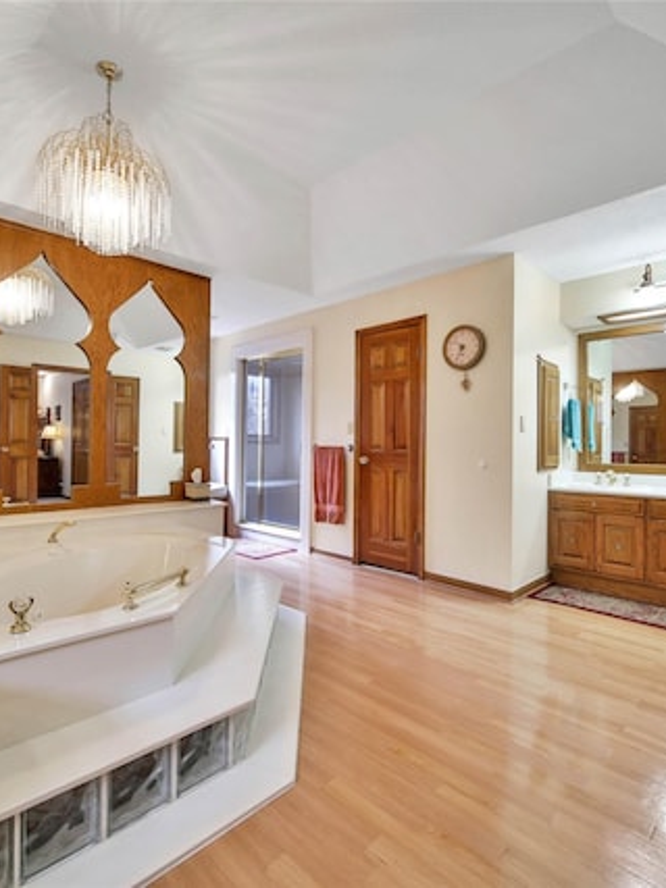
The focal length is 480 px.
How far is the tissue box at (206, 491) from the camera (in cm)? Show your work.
Edge pixels: (184, 491), (228, 491)
Real span ≈ 32.8 cm
Span in the image = 228 - 184 = 44 px
Depth = focal length × real span / span in the image = 480 × 32.8 / 44 = 357.8 cm
